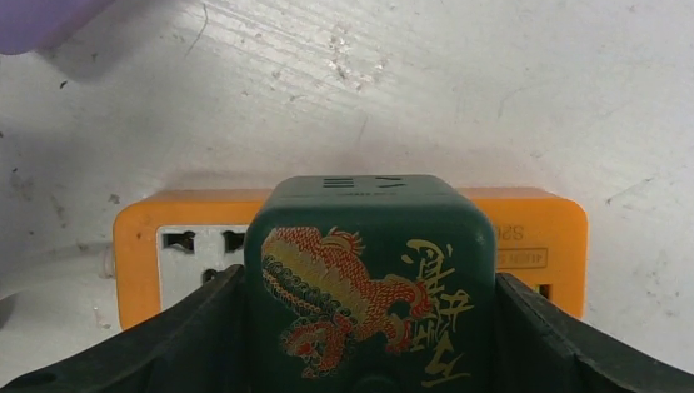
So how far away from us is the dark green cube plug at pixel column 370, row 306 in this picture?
11.4 centimeters or so.

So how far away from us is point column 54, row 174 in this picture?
20.6 centimeters or so.

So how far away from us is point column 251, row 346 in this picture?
11.9 centimeters or so.

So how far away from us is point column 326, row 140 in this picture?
20.6 centimeters or so.

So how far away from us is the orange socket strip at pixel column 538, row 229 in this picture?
17.6 centimeters or so.

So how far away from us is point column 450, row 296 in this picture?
11.4 centimeters or so.

